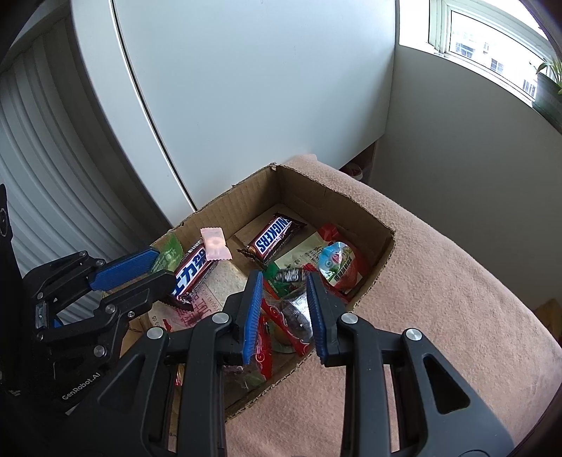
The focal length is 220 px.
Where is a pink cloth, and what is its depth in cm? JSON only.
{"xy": [432, 288], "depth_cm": 19.0}
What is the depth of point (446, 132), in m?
0.439
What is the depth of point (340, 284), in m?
0.181
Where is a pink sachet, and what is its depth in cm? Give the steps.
Position in the image: (213, 237)
Opposite edges: (204, 246), (225, 241)
Apparent size = √((225 - 204)² + (246 - 241)²) = 22 px
Actual size ≈ 2.0 cm
Depth = focal length · actual size / apparent size = 220 · 2.0 / 22 = 20.0 cm
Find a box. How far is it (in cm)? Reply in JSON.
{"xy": [244, 208], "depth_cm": 25.4}
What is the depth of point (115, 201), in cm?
29.4
